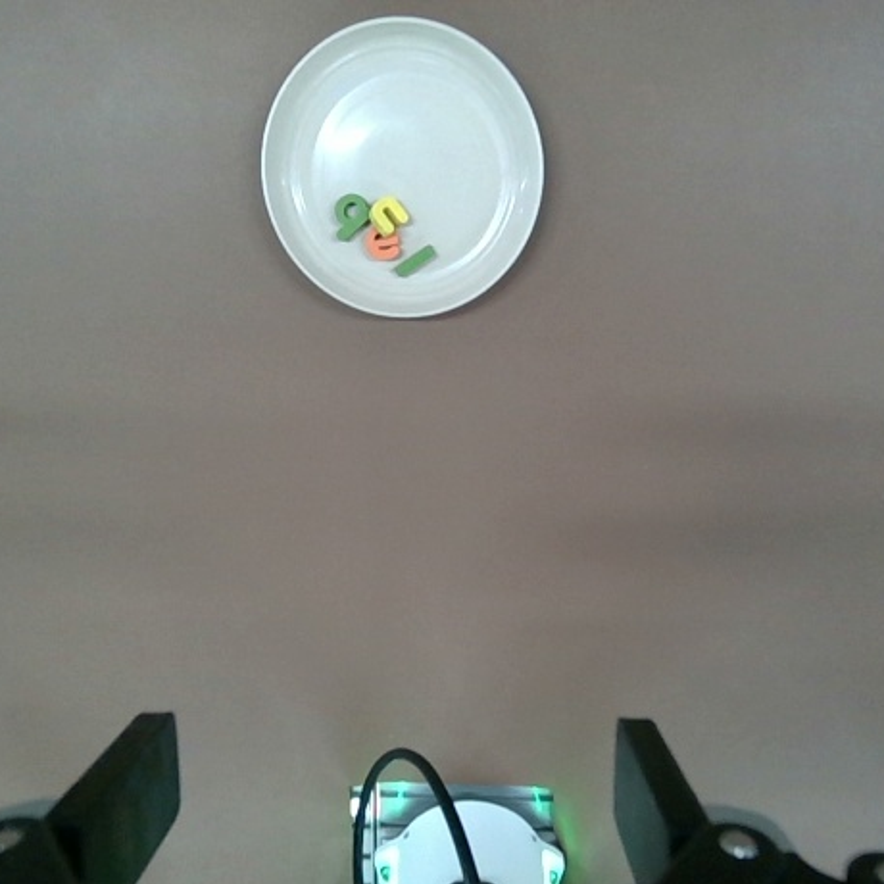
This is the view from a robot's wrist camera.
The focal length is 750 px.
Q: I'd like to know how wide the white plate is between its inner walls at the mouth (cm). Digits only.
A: 18.7
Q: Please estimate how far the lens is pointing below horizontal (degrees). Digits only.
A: 73
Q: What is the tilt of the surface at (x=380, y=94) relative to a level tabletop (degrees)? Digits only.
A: 3
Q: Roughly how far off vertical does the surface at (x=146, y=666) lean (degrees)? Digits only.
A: 90
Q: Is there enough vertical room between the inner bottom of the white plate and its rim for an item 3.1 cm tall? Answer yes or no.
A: No.
